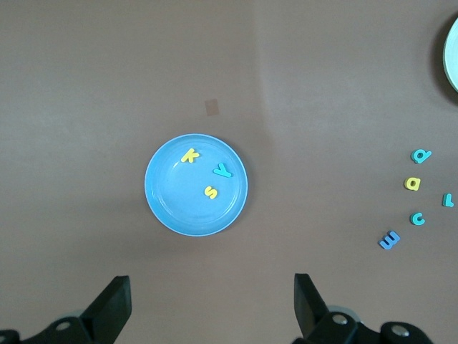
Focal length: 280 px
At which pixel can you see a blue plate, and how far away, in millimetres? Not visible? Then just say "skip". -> x=197, y=184, 548 millimeters
